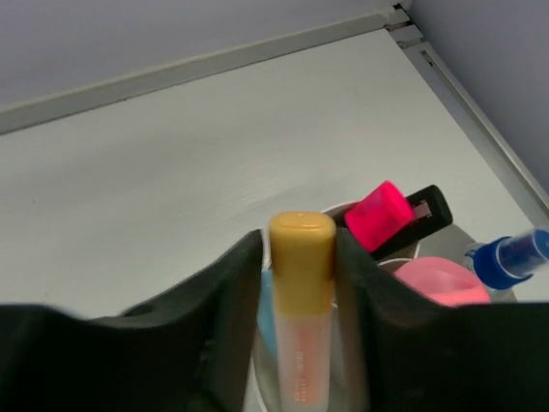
Sideways adjustment for the orange cap at (302, 237)?
=> Right 0.2 cm.
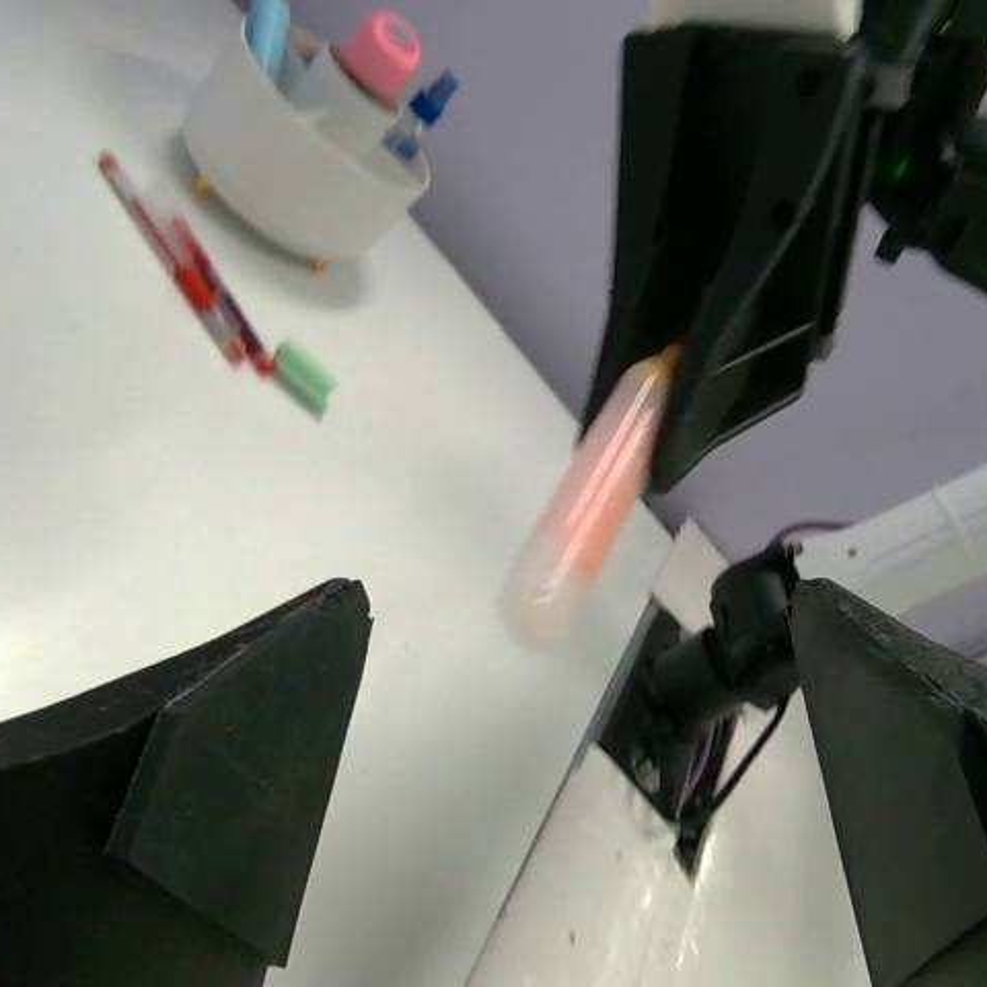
Sideways adjustment for the marker at (194, 286)?
=> Left 23.0 cm.
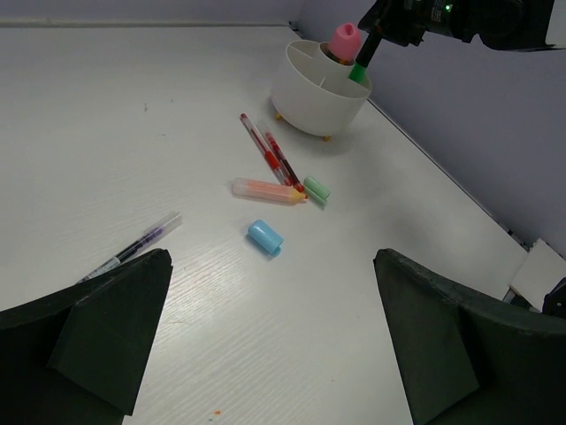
Sideways adjustment for the small blue eraser at (260, 232)?
=> Left 2.2 cm.
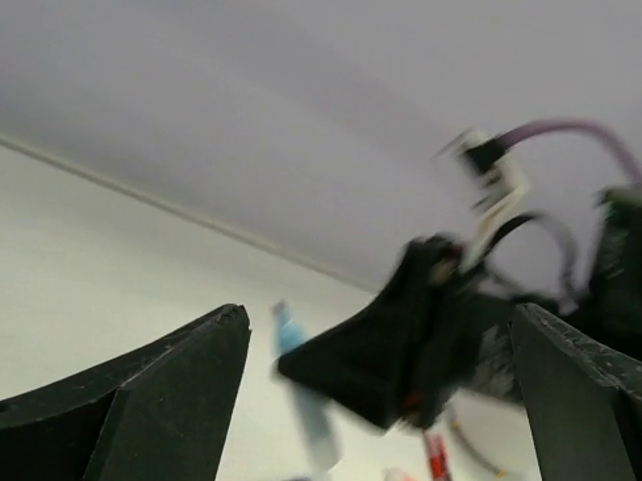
Sideways adjustment for the blue marker at (311, 406)?
=> Left 4.5 cm.
